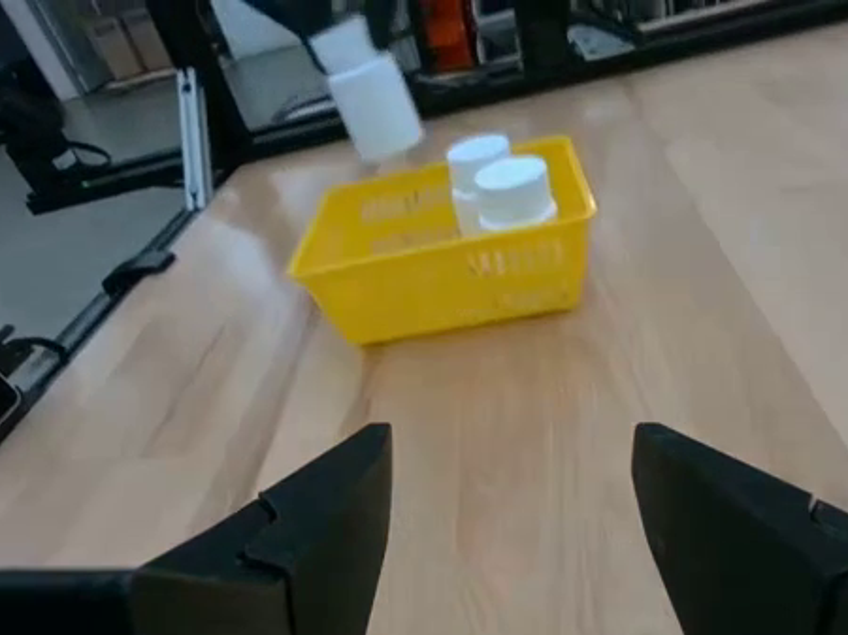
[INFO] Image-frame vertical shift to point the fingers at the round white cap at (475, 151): Up.
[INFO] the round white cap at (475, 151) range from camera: 332 mm.
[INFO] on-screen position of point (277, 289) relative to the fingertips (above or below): Above.
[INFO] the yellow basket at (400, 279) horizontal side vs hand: Left.
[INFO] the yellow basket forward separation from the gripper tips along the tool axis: 200 mm.
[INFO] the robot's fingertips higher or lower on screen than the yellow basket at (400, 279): Lower.
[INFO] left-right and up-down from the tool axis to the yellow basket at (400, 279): Left 36 mm, down 22 mm.
